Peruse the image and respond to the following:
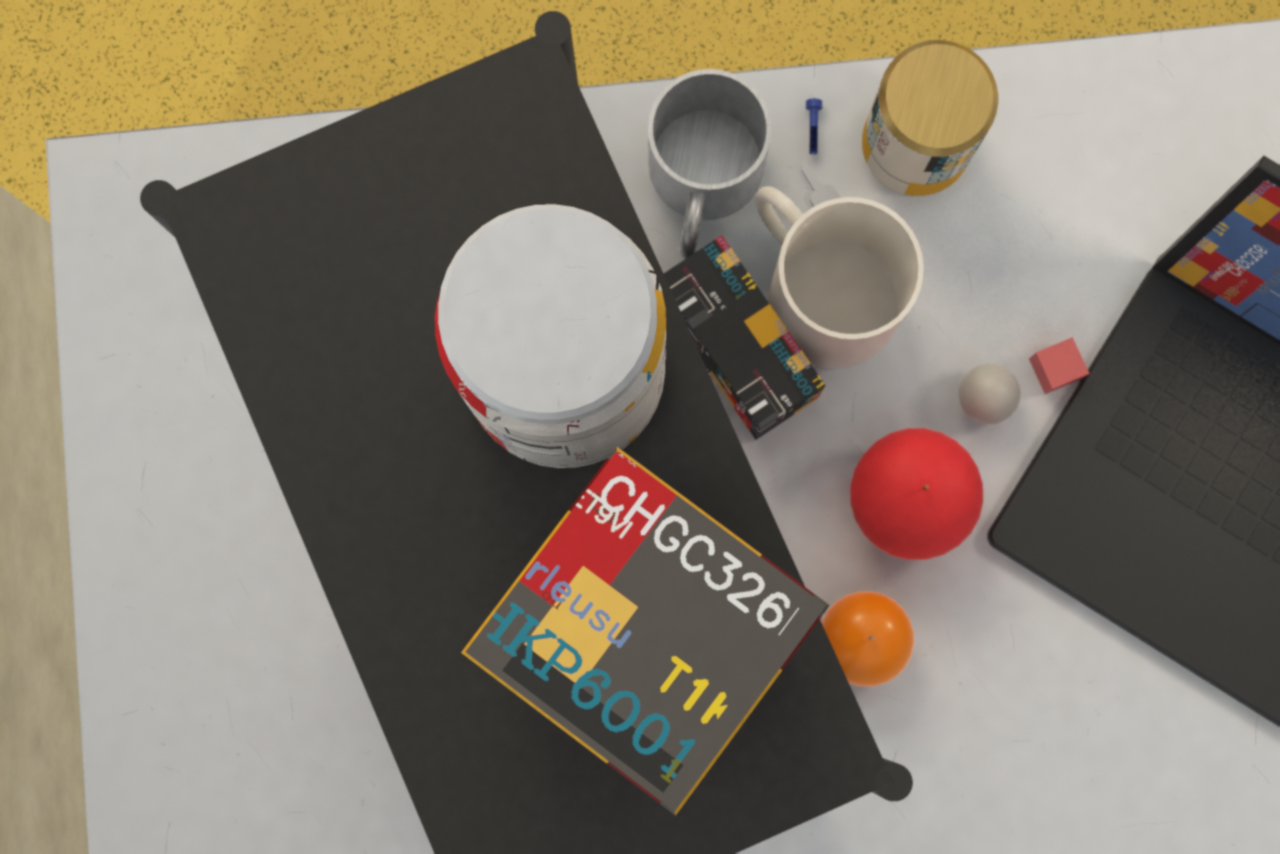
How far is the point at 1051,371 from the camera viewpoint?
50.18 inches

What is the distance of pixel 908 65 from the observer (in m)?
1.214

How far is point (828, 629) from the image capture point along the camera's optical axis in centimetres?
123.8

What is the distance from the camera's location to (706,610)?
536 millimetres

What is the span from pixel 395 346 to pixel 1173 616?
2.278 ft

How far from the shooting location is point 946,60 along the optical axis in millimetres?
1215

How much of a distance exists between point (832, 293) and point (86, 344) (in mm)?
497

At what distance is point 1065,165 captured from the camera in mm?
1318

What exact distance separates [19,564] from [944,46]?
0.750 metres

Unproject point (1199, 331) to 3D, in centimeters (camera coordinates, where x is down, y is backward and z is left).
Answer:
(-6.3, -129.1, -36.7)

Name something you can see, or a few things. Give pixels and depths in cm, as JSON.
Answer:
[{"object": "ball", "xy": [989, 393], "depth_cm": 126.0}, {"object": "box", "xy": [645, 630], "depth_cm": 53.6}]

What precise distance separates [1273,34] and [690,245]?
1.411 feet

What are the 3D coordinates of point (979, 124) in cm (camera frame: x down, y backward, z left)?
(-18.6, -120.9, -20.9)

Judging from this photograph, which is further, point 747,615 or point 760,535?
point 760,535

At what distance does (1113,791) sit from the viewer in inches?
49.86

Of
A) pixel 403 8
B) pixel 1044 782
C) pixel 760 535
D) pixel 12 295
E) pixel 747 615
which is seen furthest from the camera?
pixel 403 8

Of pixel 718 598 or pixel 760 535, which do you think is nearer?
pixel 718 598

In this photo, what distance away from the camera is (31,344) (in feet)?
4.940
